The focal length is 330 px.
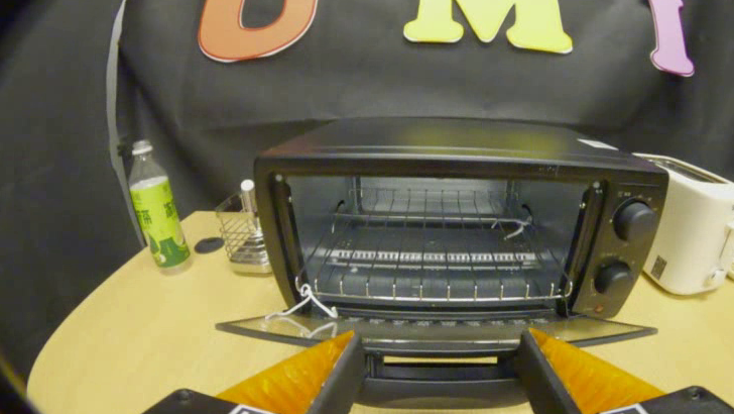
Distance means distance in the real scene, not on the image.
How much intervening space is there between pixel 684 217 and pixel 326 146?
40.0 cm

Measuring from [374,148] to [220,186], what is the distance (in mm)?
519

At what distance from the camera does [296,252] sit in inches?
10.88

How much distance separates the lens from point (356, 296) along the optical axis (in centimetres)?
30.5

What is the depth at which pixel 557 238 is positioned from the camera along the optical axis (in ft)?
0.895

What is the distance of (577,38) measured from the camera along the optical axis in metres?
0.480

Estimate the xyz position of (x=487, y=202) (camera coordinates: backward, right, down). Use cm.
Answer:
(-45.2, 17.5, -0.8)

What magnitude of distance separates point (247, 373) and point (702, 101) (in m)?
1.110

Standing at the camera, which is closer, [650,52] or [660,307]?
[660,307]

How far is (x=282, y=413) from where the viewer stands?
80mm

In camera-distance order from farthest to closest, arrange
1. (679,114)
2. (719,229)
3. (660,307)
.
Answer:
(679,114) > (660,307) > (719,229)

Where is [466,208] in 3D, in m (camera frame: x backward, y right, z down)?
(-0.454, 0.143, 0.002)

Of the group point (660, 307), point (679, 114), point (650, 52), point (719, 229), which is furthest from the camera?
point (679, 114)

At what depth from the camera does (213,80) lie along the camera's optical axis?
565mm

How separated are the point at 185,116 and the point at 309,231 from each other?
51.4 centimetres

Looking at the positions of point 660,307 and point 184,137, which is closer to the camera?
point 660,307

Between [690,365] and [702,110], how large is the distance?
0.794 metres

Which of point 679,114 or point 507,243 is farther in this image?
point 679,114

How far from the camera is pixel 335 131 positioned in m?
0.328

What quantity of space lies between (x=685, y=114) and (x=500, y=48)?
0.538 meters

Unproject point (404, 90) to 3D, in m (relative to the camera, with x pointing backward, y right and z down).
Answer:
(-0.557, 0.060, -0.244)

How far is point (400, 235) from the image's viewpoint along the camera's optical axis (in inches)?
15.56

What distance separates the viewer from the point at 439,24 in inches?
20.23
